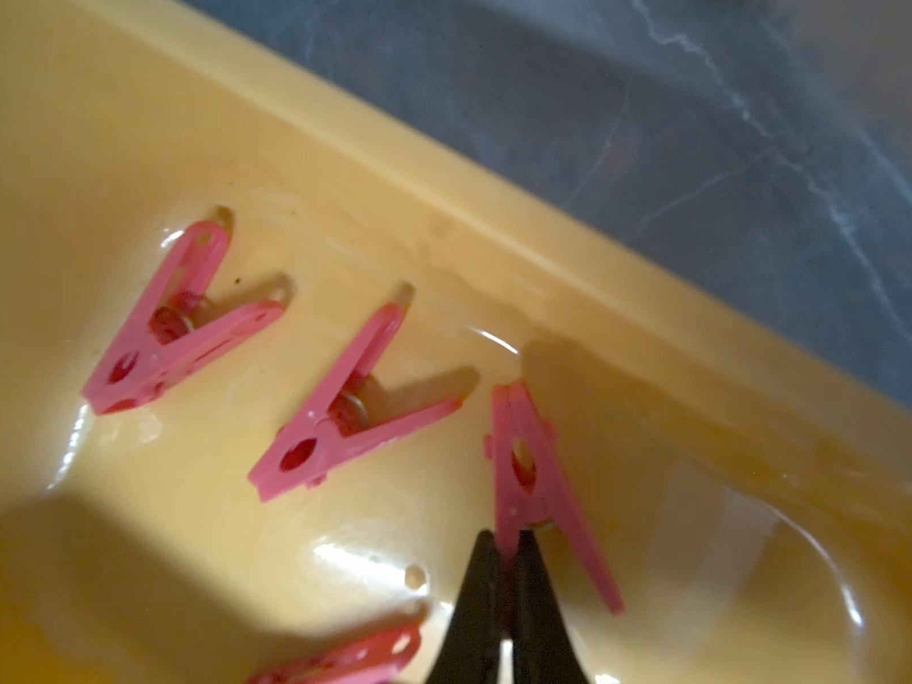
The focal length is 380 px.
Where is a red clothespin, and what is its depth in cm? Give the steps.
Position in the image: (536, 500)
Edges: (496, 524), (571, 494)
Span in the image = √((571 - 496)² + (524 - 494)²) = 81 px
True span ≈ 2.1 cm
Distance from the camera = focal length × true span / span in the image = 380 × 2.1 / 81 = 9.9 cm
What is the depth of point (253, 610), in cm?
11.0
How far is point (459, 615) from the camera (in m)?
0.068
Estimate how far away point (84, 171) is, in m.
0.107
